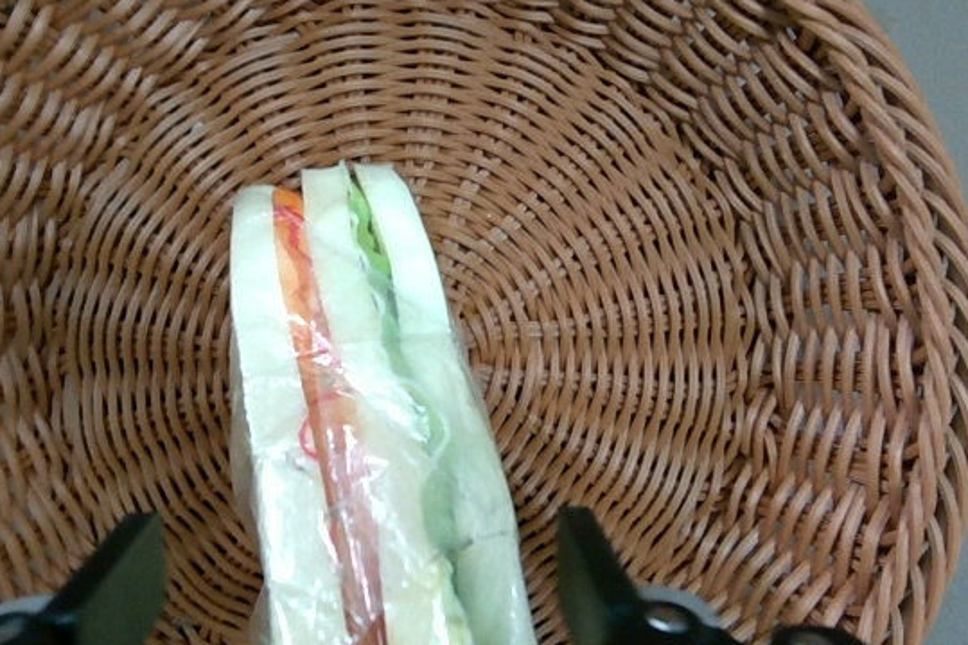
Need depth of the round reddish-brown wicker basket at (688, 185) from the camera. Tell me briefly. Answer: Maybe 21.4 cm.
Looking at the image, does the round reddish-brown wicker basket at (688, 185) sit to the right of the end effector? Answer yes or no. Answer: yes
